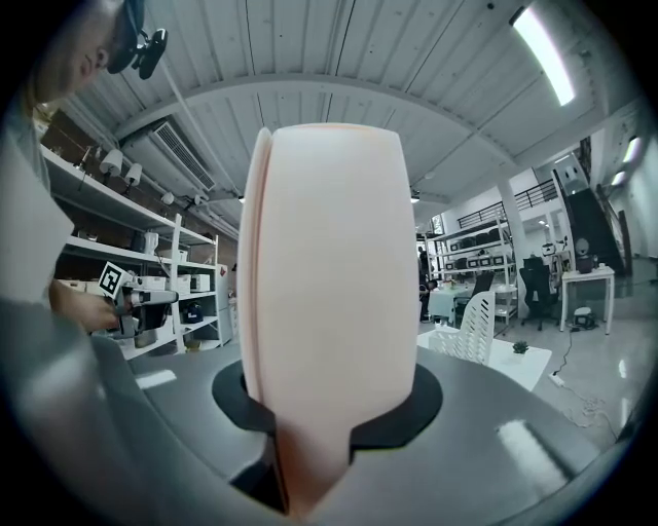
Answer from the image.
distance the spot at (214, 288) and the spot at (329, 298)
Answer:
They're about 3.07 m apart.
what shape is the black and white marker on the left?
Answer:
square
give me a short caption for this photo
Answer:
a person holds a gripper device beside white shelves in a bright workshop, seen through a fisheye lens.
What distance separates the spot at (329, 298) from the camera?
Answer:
That's 0.04 m.
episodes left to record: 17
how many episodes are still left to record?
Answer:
17 episodes
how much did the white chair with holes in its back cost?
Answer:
can't tell from the photo
